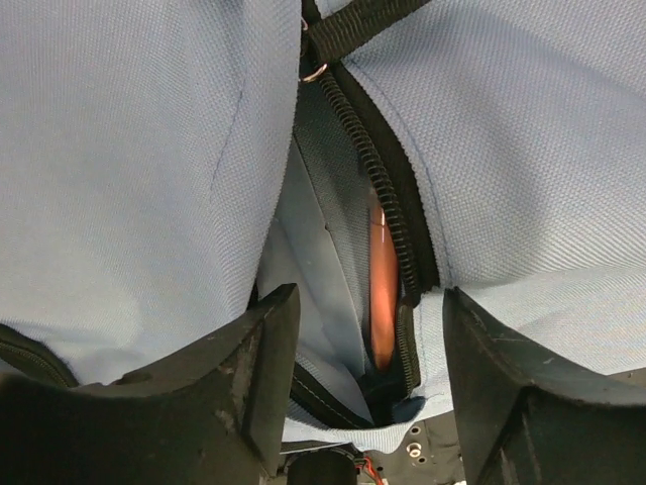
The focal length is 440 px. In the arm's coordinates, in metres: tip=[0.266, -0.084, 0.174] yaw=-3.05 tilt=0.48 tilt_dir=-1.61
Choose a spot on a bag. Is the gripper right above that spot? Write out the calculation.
Bag: pixel (557, 131)
Where the gripper would land: (367, 299)
Error right in the picture ≈ 0.047 m
Error up in the picture ≈ 0.059 m
Picture right, in the arm's axes = (cos(yaw), sin(yaw)) = (cos(-3.05), sin(-3.05)) = (-0.996, -0.091)
Picture up, in the arm's axes = (-sin(yaw), cos(yaw)) = (0.091, -0.996)
Move = error right * picture right + error up * picture up = 0.047 * (-0.996, -0.091) + 0.059 * (0.091, -0.996) = (-0.041, -0.063) m
Target = tip + move = (0.266, -0.084) + (-0.041, -0.063) = (0.225, -0.147) m
Distance to move = sqrt((-0.041)^2 + (-0.063)^2) = 0.075 m
Lined up (within 0.02 m)? 0.075 >= 0.02, so no
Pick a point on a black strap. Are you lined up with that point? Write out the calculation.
Black strap: pixel (337, 34)
Where the gripper would land: (367, 299)
Error right in the picture ≈ -0.009 m
Error up in the picture ≈ 0.081 m
Picture right, in the arm's axes = (cos(yaw), sin(yaw)) = (cos(-3.05), sin(-3.05)) = (-0.996, -0.091)
Picture up, in the arm's axes = (-sin(yaw), cos(yaw)) = (0.091, -0.996)
Move = error right * picture right + error up * picture up = -0.009 * (-0.996, -0.091) + 0.081 * (0.091, -0.996) = (0.016, -0.080) m
Target = tip + move = (0.266, -0.084) + (0.016, -0.080) = (0.282, -0.164) m
Distance to move = sqrt(0.016^2 + (-0.080)^2) = 0.082 m
Lined up (within 0.02 m)? 0.082 >= 0.02, so no
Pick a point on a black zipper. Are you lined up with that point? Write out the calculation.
Black zipper: pixel (19, 351)
Where the gripper would land: (367, 299)
Error right in the picture ≈ -0.179 m
Error up in the picture ≈ -0.063 m
Picture right, in the arm's axes = (cos(yaw), sin(yaw)) = (cos(-3.05), sin(-3.05)) = (-0.996, -0.091)
Picture up, in the arm's axes = (-sin(yaw), cos(yaw)) = (0.091, -0.996)
Move = error right * picture right + error up * picture up = -0.179 * (-0.996, -0.091) + (-0.063) * (0.091, -0.996) = (0.173, 0.079) m
Target = tip + move = (0.266, -0.084) + (0.173, 0.079) = (0.439, -0.005) m
Distance to move = sqrt(0.173^2 + 0.079^2) = 0.190 m
Lined up (within 0.02 m)? 0.190 >= 0.02, so no
